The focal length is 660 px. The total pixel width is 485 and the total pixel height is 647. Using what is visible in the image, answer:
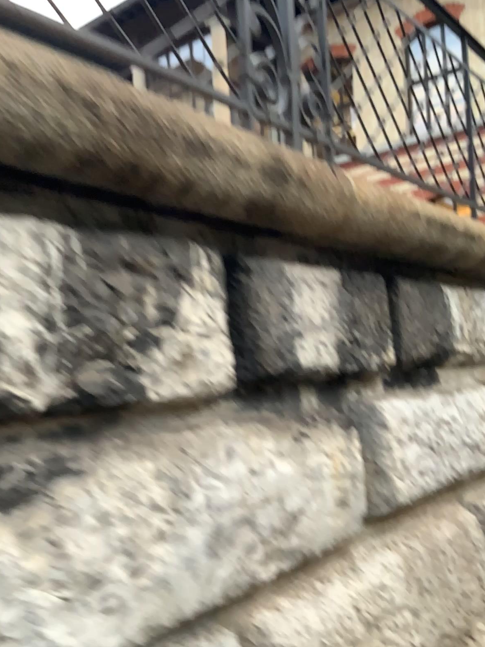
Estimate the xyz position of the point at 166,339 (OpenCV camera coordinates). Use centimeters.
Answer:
(-15, 3, 134)

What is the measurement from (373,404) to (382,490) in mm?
263

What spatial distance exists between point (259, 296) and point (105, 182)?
0.55 metres

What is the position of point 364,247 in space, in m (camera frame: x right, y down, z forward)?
(0.39, -0.24, 2.14)

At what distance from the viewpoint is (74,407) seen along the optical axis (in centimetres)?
119

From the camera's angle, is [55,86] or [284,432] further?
[284,432]

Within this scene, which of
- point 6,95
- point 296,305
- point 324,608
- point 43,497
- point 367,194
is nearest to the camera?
point 6,95

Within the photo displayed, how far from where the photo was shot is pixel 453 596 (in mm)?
2231

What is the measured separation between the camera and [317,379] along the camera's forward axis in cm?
191

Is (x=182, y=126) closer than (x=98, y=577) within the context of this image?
No

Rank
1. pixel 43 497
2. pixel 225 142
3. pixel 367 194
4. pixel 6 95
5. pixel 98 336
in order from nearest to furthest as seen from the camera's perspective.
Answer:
pixel 6 95 → pixel 43 497 → pixel 98 336 → pixel 225 142 → pixel 367 194

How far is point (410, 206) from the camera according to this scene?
210 cm

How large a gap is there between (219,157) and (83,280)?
40 centimetres

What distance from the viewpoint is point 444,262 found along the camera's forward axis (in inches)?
93.7

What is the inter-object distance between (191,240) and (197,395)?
342mm

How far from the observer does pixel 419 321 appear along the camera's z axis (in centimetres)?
240

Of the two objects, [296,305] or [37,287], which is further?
[296,305]

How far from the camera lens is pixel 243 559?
57.5 inches

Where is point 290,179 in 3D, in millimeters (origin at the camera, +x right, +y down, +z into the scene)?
(112, -339, 1569)

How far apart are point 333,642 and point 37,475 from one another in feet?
3.02

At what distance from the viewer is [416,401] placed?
2234 millimetres

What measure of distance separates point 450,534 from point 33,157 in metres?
1.87

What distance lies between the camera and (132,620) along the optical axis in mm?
1174
